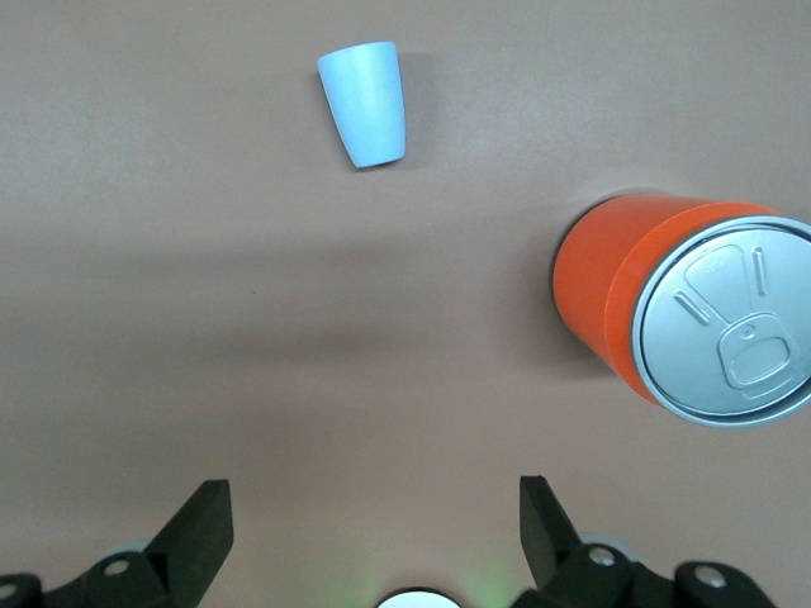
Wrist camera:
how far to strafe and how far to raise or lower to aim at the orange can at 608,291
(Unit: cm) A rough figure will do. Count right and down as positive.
[18, -4]
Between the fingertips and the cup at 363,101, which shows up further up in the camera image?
the cup at 363,101
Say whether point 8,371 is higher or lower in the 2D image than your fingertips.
higher
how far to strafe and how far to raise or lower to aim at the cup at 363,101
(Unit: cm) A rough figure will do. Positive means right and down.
[-3, -22]
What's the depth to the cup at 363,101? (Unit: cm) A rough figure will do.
46
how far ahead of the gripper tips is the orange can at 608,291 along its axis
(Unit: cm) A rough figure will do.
24
